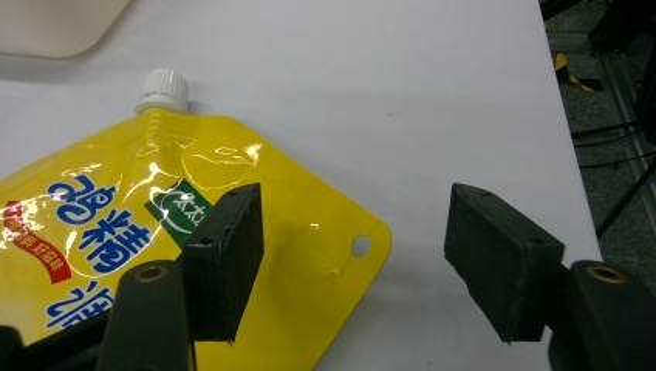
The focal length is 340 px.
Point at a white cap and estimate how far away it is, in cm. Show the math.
Pixel: (163, 88)
Endpoints: (143, 91), (187, 91)
Size in the image = 187 - 143 = 44 px
True size ~ 1.9 cm
Distance = focal length * true size / size in the image = 340 * 1.9 / 44 = 14.7 cm
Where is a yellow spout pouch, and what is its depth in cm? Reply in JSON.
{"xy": [155, 232], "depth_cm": 12.7}
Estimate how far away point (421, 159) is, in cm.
14.5
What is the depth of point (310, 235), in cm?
12.0
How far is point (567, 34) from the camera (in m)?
1.064
